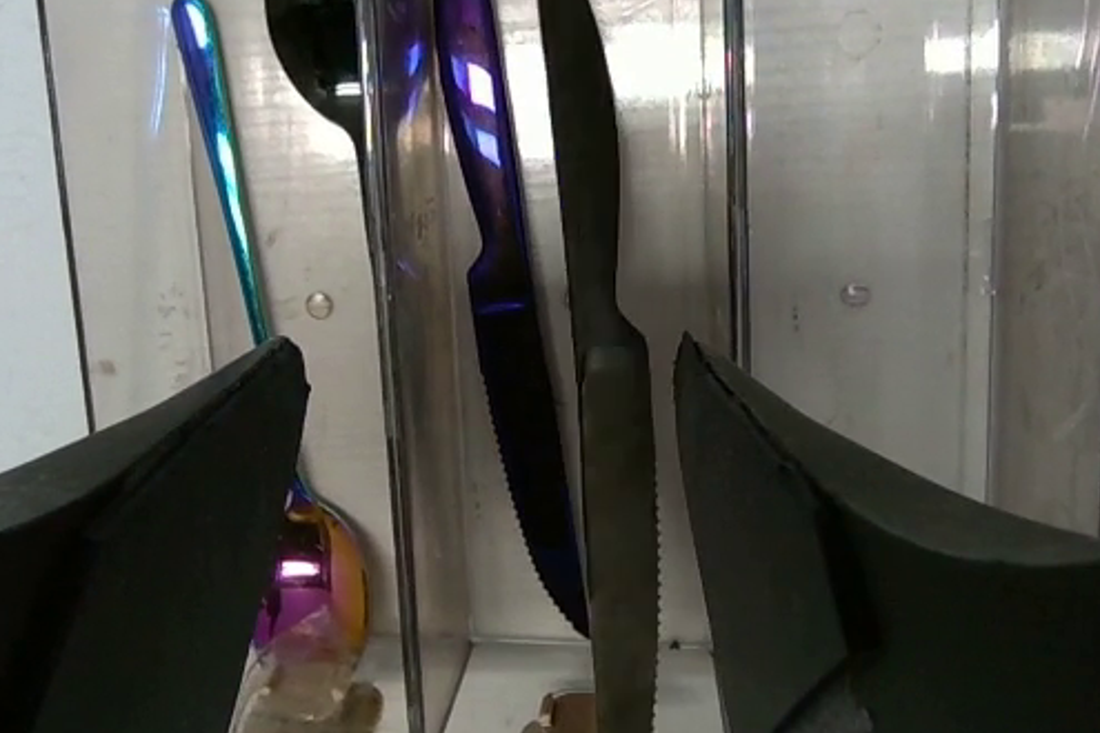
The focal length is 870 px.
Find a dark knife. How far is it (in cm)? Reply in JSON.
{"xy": [467, 38], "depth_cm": 23.8}
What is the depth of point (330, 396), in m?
0.270
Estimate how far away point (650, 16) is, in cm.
24.0
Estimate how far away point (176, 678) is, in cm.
9.6
